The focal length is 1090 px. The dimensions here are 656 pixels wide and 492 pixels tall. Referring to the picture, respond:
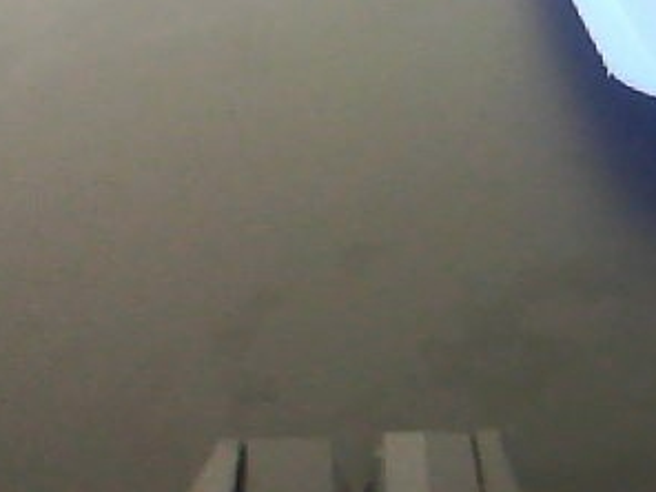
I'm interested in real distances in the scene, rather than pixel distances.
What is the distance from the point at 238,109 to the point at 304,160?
0.177ft

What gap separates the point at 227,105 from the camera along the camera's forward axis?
448 millimetres

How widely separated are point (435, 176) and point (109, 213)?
121mm

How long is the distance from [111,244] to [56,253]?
2.1cm

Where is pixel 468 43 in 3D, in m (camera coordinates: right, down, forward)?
(0.058, -0.083, 0.446)

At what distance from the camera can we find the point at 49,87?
0.493m

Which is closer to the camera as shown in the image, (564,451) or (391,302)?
(564,451)

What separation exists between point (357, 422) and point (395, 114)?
0.155m

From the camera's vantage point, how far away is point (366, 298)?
13.30 inches

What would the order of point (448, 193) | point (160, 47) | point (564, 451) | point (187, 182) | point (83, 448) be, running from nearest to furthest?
point (564, 451) → point (83, 448) → point (448, 193) → point (187, 182) → point (160, 47)

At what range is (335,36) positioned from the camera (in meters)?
0.475

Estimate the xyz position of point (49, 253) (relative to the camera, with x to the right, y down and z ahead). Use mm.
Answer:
(-99, 3, 392)

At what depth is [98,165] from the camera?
17.01 inches

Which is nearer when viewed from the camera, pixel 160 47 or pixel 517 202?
pixel 517 202

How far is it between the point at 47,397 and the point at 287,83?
0.178 meters

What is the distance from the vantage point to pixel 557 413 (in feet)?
0.941

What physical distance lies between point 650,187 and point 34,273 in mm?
211

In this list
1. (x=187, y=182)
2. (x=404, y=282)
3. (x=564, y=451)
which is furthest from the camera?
(x=187, y=182)

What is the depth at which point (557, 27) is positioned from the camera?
0.440 metres

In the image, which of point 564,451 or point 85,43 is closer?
point 564,451

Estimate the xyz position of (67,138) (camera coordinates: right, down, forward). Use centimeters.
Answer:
(-10.7, -4.4, 45.3)

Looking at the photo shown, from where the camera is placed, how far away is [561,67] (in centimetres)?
41.7

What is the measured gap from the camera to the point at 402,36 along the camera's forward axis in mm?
462
